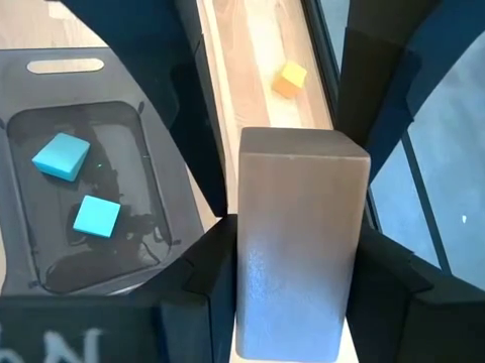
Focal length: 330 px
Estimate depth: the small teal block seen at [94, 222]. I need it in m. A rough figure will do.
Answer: The depth is 0.28 metres.
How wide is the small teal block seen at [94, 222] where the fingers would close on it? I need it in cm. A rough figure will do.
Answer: About 3 centimetres.
